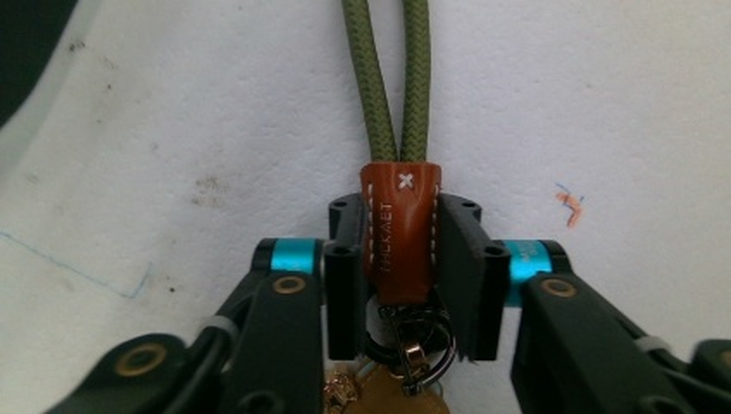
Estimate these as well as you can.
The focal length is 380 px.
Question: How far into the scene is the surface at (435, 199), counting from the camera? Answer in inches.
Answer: 3.4 inches.

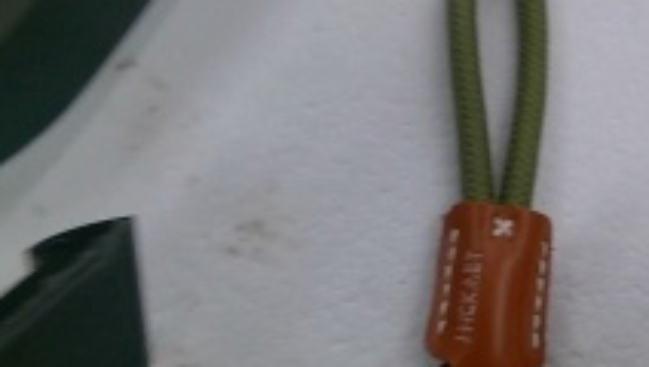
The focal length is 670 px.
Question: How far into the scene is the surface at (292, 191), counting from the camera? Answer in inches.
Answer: 6.1 inches.

